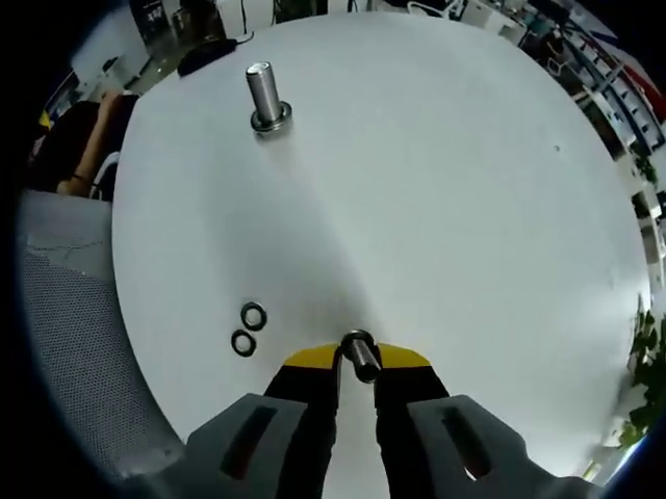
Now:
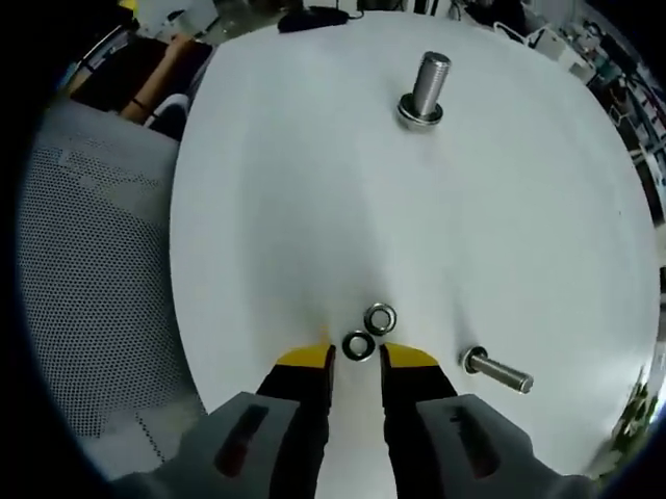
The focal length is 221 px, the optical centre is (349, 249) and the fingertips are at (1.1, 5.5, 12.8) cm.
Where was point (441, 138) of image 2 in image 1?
[297, 138]
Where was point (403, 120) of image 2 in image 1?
[257, 131]
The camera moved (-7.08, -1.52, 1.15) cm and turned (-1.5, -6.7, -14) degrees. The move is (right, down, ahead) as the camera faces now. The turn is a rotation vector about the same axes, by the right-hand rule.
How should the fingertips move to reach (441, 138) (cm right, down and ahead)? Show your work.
Same point in image 1: (297, 138)
Lens distortion: too large to triangulate
Depth by eye ≈ 14.7 cm
Right of the camera ≈ 7.3 cm
Down from the camera ≈ -8.7 cm
Offset = (right, down, depth) − fingertips = (7.3, -8.7, 14.7) − (1.1, 5.5, 12.8) = (6.2, -14.2, 1.9) cm
Between the fingers? no
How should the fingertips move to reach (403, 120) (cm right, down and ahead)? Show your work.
Same point in image 1: (257, 131)
Lens distortion: too large to triangulate
Depth by eye ≈ 14.1 cm
Right of the camera ≈ 4.0 cm
Down from the camera ≈ -9.7 cm
Offset = (right, down, depth) − fingertips = (4.0, -9.7, 14.1) − (1.1, 5.5, 12.8) = (2.9, -15.2, 1.3) cm
Between the fingers? no
